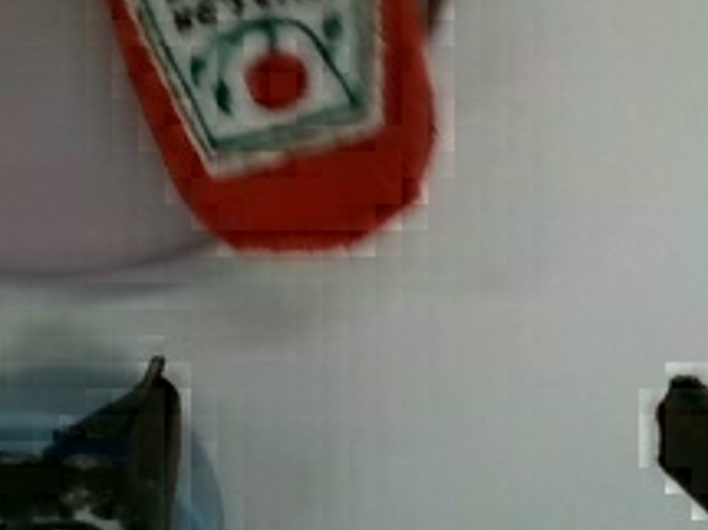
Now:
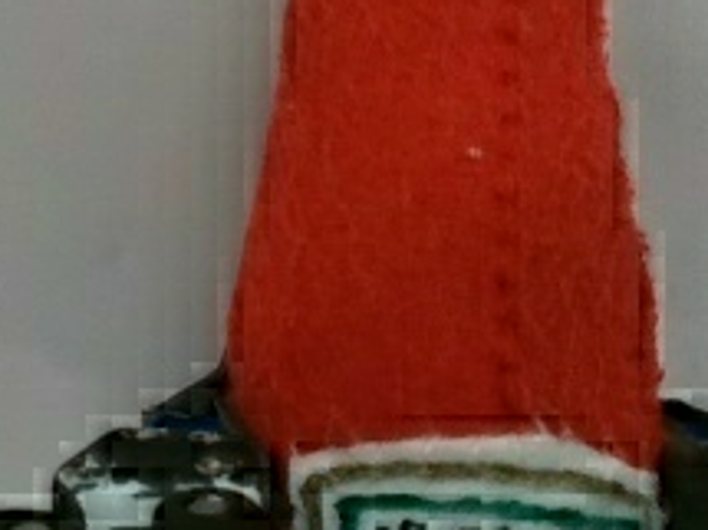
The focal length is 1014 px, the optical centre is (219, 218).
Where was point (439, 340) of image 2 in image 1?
out of view
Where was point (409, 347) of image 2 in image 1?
out of view
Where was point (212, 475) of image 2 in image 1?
on the gripper
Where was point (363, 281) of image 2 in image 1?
out of view
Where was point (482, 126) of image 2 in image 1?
out of view
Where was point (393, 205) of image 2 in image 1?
out of view
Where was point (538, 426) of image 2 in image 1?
out of view
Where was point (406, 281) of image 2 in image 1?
out of view
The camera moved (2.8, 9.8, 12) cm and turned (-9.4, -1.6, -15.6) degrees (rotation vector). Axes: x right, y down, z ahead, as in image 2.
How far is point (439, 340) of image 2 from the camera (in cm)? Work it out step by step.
In image 1: out of view, so can't triangulate
Depth by eye ≈ 13.1 cm
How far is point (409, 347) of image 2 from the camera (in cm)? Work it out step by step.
In image 1: out of view, so can't triangulate
Depth by eye ≈ 13.1 cm
